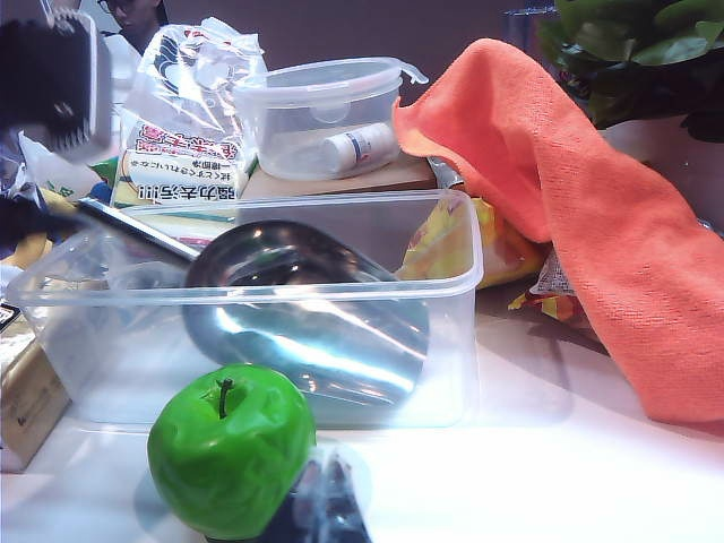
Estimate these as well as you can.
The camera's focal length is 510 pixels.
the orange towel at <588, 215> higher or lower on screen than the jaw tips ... higher
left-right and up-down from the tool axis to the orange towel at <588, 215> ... 5 in to the right, then 2 in down
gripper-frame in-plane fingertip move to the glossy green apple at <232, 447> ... 2 in to the left, then 4 in down
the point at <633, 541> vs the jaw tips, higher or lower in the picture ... lower
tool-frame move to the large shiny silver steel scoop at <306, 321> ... 1 in to the left, then 4 in down, then 7 in forward
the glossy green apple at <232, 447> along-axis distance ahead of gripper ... 4 in
